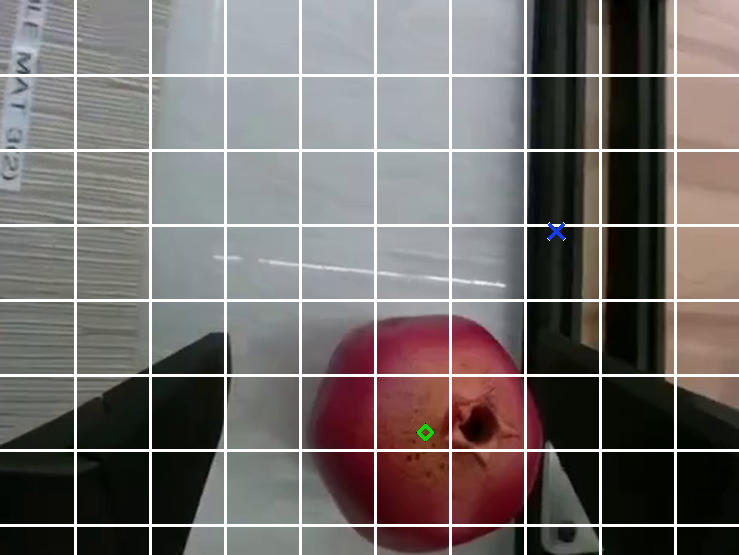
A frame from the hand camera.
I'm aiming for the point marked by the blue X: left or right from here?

right

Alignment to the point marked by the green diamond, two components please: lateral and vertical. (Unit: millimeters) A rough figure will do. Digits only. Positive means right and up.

(14, -44)

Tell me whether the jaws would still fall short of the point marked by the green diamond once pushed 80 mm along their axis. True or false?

false

